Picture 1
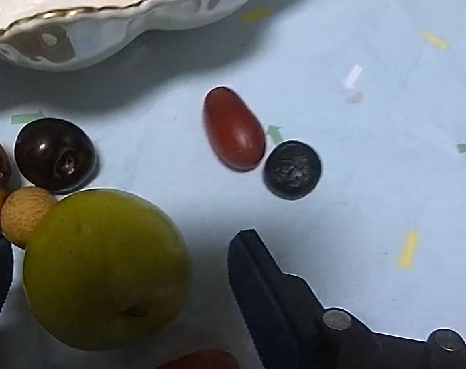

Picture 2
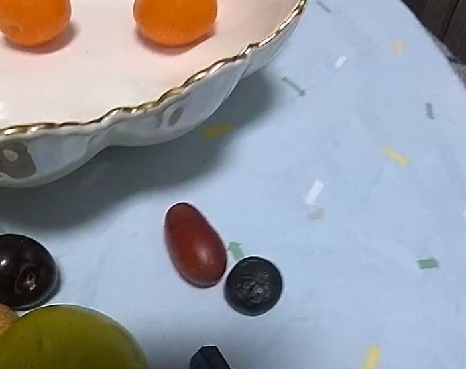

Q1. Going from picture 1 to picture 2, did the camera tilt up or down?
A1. Up.

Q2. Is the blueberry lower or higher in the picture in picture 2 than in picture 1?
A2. Lower.

